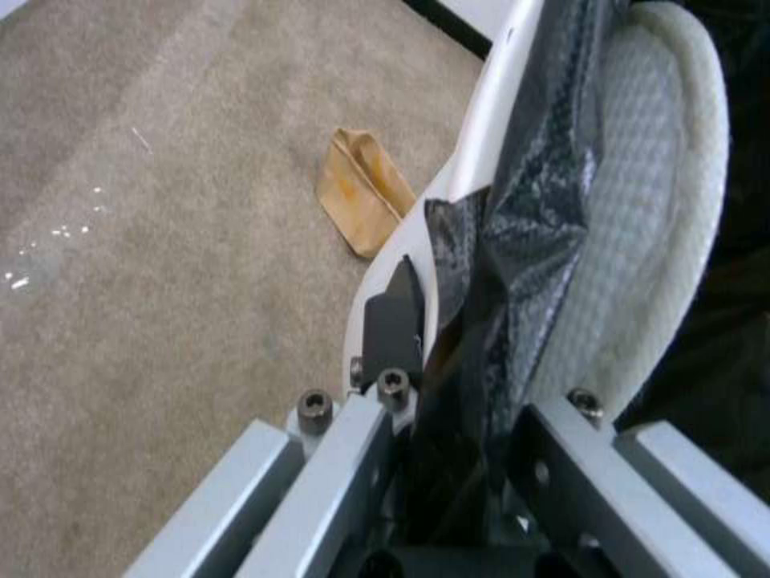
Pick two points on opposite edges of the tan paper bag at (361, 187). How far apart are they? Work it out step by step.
Real span ≈ 12.2 cm
Opposite edges: (326, 212), (393, 166)
Span in the image = sqrt((393 - 326)^2 + (212 - 166)^2) = 81 px
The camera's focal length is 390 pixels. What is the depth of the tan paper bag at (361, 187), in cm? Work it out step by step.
Distance from the camera = focal length * real span / span in the image = 390 * 12.2 / 81 = 58.7 cm
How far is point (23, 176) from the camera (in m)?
0.431
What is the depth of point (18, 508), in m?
0.316
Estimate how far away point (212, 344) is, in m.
0.446
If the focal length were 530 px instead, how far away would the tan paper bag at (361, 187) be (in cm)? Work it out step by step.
Distance from the camera = focal length * real span / span in the image = 530 * 12.2 / 81 = 79.8 cm
